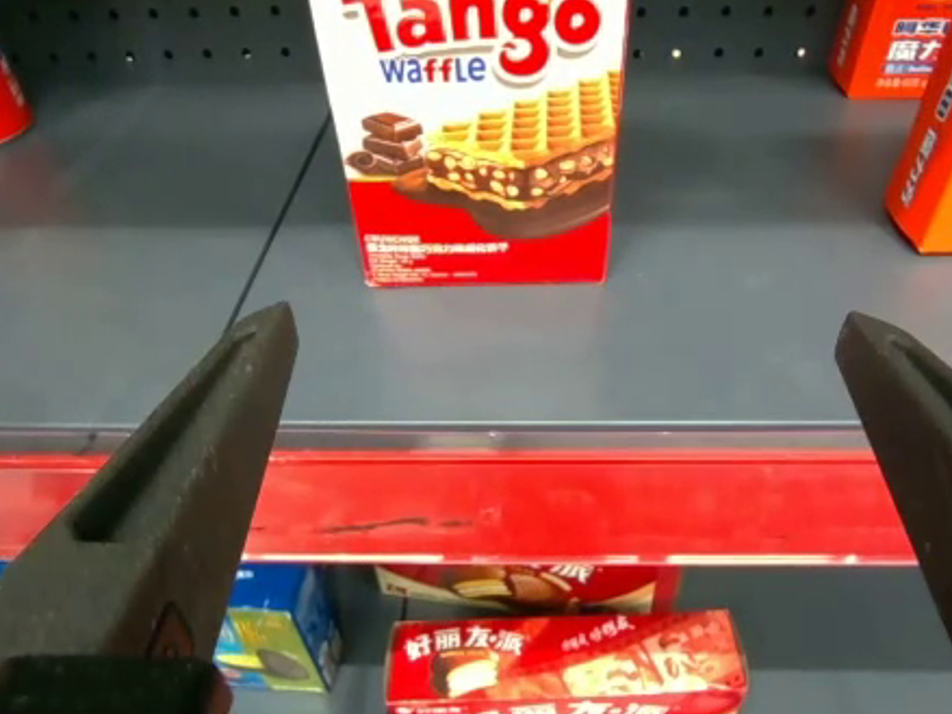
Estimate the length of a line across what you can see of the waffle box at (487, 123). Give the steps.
Physical size ≈ 10.1 cm
Endpoints: (335, 123), (619, 123)
Size in pixels = 619 − 335 = 284 px
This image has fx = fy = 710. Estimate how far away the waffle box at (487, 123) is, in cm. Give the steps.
Depth = focal length × physical size / size in pixels = 710 × 10.1 / 284 = 25.2 cm
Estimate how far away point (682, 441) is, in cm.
23.1
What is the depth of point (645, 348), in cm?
26.3
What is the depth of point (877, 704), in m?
0.56
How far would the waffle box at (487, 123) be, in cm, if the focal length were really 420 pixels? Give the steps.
Depth = focal length × physical size / size in pixels = 420 × 10.1 / 284 = 14.9 cm
